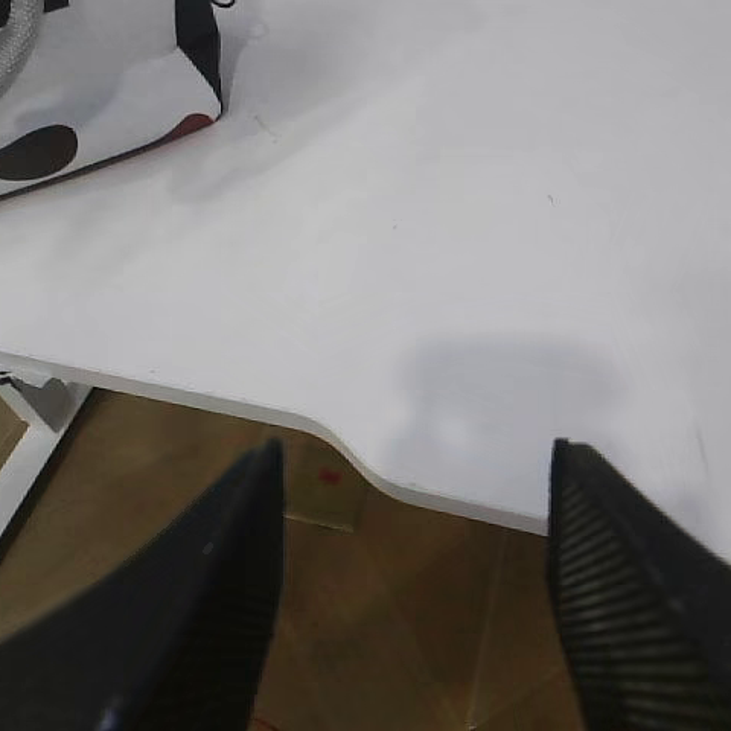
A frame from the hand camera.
Input: how far do the fingers have to go forward to get to the bag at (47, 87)
I need it in cm.
Output: 34.3 centimetres.
Input: distance left right from fingers to the bag (cm)?
Output: 19.5 centimetres left.
